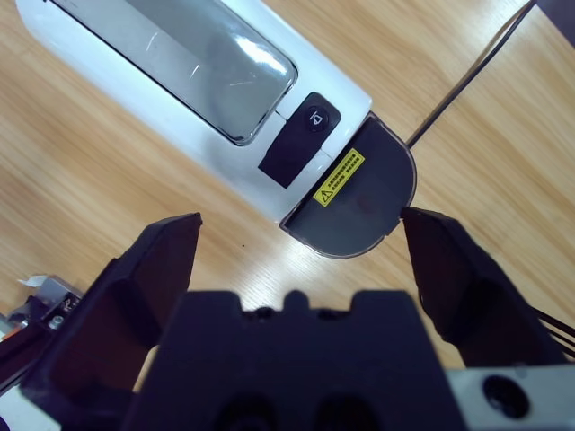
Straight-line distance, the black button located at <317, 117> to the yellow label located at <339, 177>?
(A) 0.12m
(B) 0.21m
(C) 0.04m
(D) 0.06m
(D)
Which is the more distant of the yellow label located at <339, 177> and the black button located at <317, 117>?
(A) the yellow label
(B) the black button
(A)
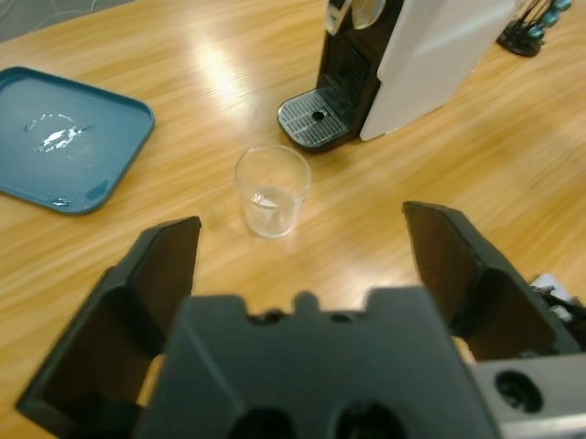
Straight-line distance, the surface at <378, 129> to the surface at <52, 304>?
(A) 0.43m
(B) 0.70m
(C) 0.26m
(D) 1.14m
(A)
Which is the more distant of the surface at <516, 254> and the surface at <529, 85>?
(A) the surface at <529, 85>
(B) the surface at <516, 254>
(A)
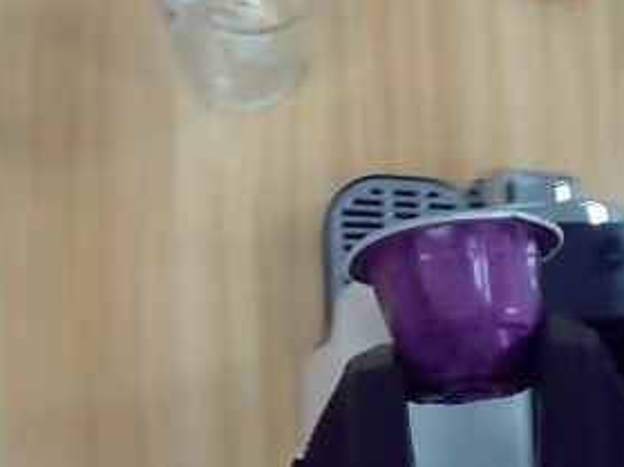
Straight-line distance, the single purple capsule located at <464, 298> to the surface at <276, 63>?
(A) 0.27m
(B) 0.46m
(A)
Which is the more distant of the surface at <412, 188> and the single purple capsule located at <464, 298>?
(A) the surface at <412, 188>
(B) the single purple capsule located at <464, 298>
(A)
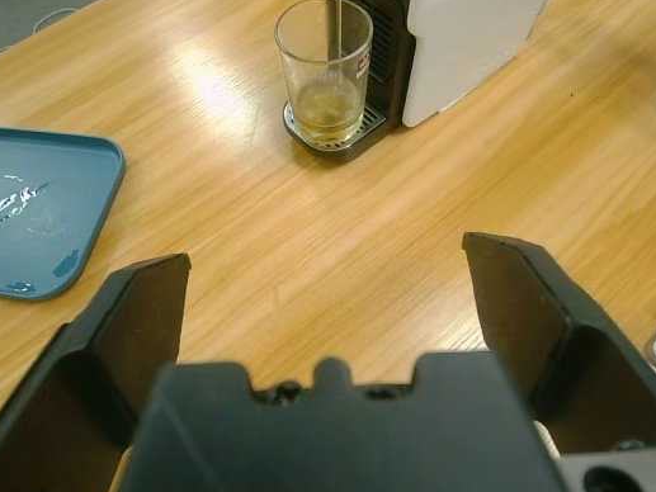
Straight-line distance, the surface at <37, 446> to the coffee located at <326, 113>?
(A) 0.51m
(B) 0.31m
(B)
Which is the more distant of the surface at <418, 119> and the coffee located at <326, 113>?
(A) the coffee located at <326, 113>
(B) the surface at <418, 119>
(B)
